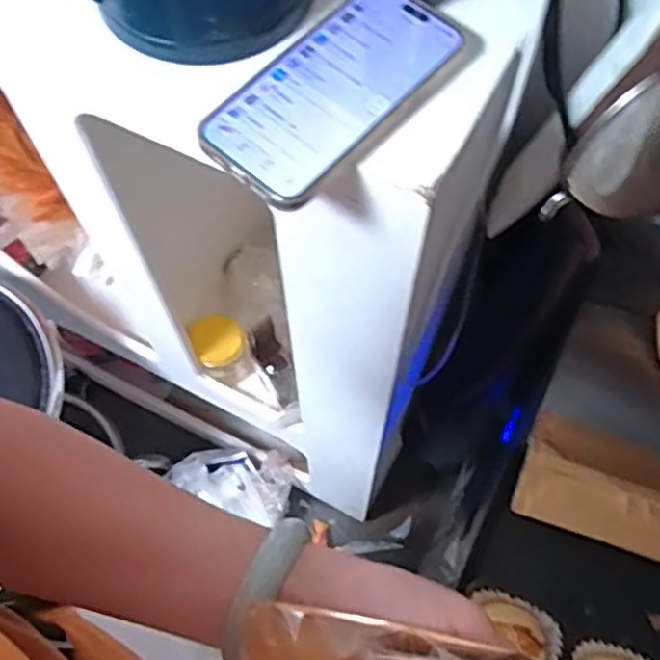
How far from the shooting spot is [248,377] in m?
1.110

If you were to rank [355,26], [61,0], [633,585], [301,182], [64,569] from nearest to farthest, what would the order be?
1. [64,569]
2. [301,182]
3. [355,26]
4. [633,585]
5. [61,0]

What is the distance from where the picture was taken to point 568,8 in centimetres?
54.3

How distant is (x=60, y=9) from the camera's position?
800mm

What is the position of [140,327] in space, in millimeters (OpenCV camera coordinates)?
(-284, -4, 1071)

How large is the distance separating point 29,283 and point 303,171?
0.799 m

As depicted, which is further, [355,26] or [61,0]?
[61,0]

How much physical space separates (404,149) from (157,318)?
70.6 cm

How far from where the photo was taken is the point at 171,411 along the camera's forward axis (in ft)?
4.781

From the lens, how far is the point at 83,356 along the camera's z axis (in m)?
1.393

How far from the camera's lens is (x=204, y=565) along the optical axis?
0.285 m

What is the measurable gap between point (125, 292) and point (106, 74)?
0.940ft

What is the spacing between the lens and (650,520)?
52.0 centimetres

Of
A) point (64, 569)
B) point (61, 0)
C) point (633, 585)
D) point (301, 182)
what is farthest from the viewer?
point (61, 0)

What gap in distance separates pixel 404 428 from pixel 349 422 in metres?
0.097

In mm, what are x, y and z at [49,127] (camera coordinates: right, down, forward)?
(-350, -252, 905)

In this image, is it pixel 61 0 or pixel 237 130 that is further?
pixel 61 0

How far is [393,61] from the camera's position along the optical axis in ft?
1.397

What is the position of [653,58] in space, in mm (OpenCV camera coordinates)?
(197, -165, 439)

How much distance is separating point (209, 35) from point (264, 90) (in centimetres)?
5.6

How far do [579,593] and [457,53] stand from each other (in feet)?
1.272

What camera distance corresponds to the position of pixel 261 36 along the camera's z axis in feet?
1.463

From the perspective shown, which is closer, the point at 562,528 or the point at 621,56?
the point at 621,56
